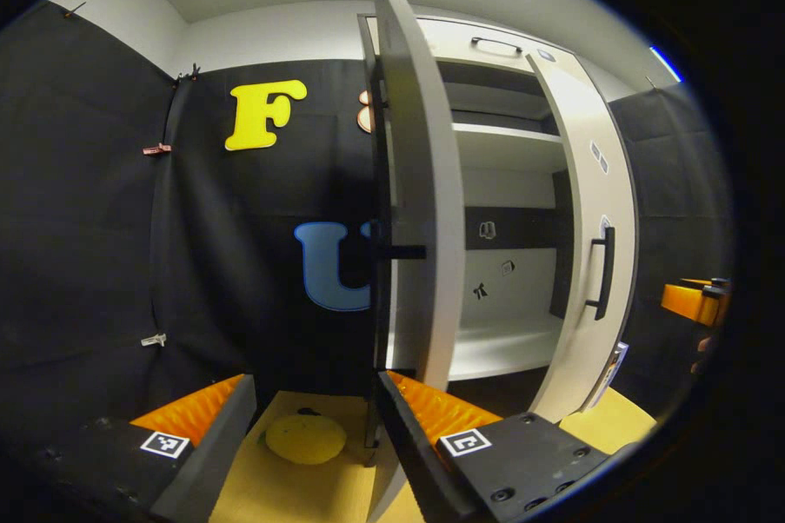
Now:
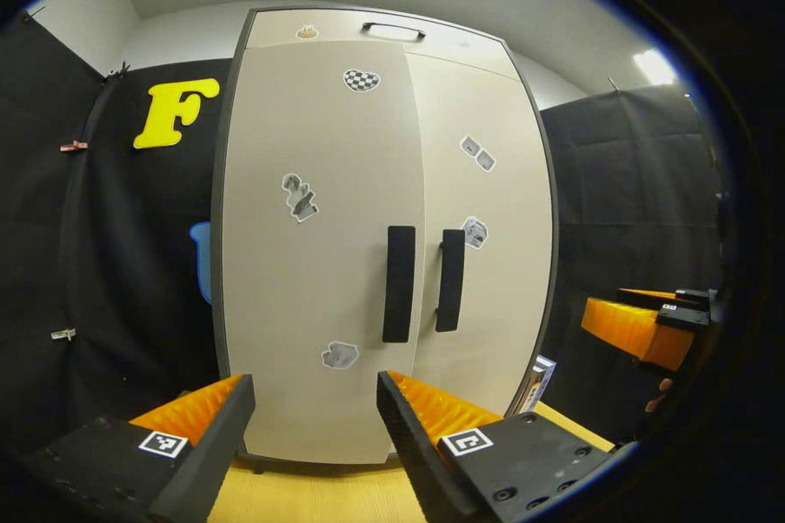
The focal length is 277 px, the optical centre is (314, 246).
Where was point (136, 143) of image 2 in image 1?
[228, 145]
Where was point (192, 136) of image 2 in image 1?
[287, 138]
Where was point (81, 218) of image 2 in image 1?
[171, 222]
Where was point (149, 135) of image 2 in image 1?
[241, 137]
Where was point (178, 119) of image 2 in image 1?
[270, 121]
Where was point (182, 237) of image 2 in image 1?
[286, 239]
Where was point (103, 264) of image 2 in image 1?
[199, 268]
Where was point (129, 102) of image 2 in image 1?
[210, 104]
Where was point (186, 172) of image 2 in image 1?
[288, 173]
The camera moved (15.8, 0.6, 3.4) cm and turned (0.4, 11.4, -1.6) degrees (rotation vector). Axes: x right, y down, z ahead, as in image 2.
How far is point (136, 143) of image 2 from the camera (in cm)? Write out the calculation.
Same point in image 1: (228, 145)
Lens distortion: too large to triangulate
Depth by eye ≈ 73.7 cm
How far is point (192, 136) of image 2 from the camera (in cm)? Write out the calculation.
Same point in image 1: (287, 138)
Lens distortion: too large to triangulate
Depth by eye ≈ 78.8 cm
